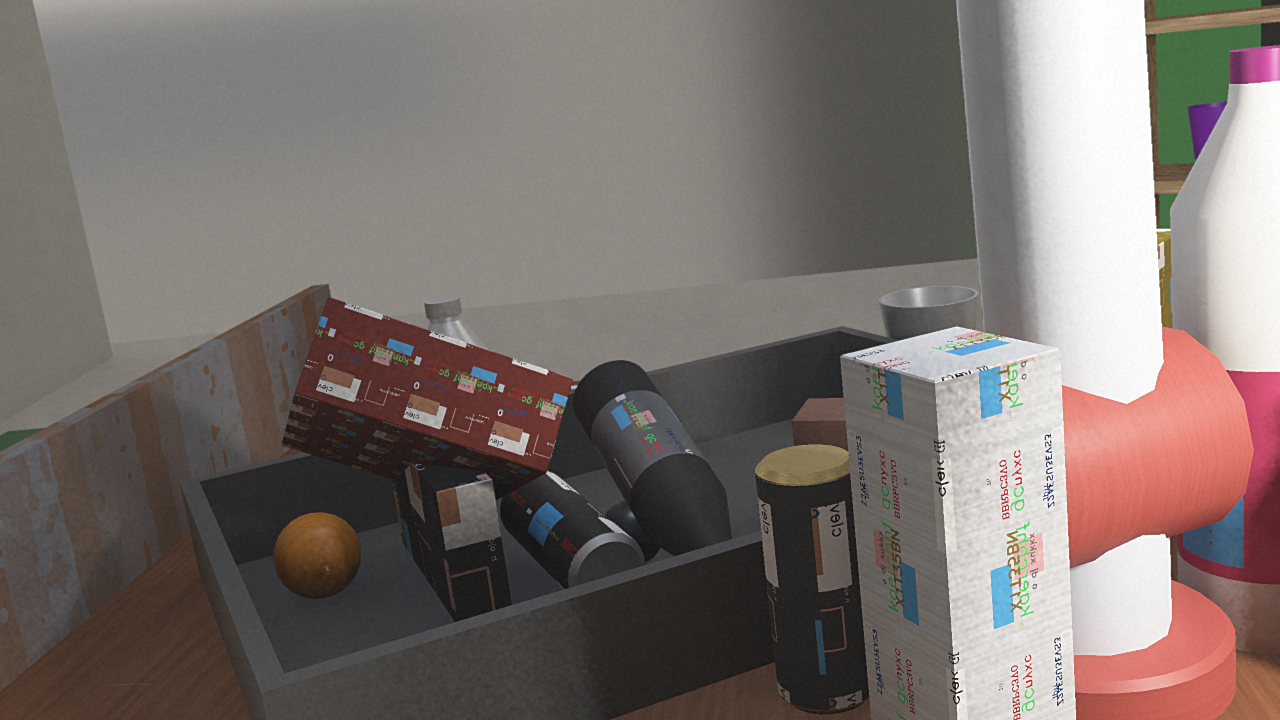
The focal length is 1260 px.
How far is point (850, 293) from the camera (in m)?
4.844
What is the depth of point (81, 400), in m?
4.649
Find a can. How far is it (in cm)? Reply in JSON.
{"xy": [813, 578], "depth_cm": 64.0}
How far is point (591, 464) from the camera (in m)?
1.087
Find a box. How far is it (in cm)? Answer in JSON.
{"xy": [454, 536], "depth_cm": 79.9}
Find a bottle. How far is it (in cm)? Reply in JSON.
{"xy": [652, 459], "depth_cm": 82.3}
